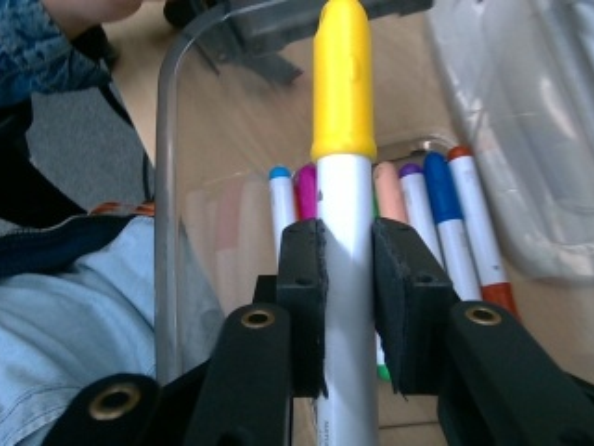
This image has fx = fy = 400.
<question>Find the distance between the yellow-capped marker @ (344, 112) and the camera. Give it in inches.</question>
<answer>4 inches.</answer>
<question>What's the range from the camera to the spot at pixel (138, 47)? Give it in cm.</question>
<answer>37 centimetres.</answer>
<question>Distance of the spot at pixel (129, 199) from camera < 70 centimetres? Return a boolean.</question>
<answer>false</answer>
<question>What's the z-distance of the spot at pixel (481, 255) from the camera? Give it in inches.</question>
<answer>I'd estimate 9 inches.</answer>
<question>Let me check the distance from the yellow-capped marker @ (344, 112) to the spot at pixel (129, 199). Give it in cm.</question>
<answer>roughly 113 centimetres</answer>
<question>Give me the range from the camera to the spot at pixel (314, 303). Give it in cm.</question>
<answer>Approximately 7 centimetres.</answer>
